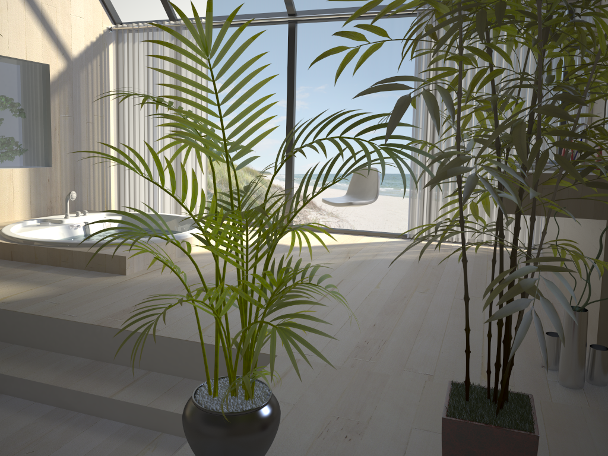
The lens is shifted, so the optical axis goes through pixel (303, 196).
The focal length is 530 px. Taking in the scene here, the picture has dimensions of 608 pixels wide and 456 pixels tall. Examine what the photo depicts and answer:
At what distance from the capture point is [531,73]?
4.39m

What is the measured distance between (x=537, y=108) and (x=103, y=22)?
5646 millimetres

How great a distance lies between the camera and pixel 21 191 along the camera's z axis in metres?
4.76

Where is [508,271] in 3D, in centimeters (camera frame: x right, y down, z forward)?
(41, 15, 106)

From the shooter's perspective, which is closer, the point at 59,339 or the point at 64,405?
the point at 64,405

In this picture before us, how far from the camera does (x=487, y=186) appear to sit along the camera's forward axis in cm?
96

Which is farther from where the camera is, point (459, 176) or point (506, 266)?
point (506, 266)

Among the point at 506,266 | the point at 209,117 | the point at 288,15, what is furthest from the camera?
the point at 209,117

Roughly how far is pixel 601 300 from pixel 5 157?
15.3 ft

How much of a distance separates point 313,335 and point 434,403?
728 mm

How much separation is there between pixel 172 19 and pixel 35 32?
1.35 m

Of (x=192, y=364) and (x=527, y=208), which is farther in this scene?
(x=192, y=364)

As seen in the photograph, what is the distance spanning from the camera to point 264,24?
5.25 meters

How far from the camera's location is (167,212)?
5696mm

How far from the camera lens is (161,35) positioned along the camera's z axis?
5.53 meters

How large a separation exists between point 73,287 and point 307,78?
1278cm

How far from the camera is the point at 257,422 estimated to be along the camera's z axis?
1.30 metres

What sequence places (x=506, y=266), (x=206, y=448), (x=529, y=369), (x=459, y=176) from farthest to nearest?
(x=506, y=266), (x=529, y=369), (x=206, y=448), (x=459, y=176)

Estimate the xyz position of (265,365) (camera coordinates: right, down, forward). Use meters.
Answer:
(-0.16, 0.70, 2.18)

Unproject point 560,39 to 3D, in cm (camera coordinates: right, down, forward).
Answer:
(54, -33, 110)

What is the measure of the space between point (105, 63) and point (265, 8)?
9.97 meters

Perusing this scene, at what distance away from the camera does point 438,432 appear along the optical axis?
1.61 m

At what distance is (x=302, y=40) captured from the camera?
15.0m
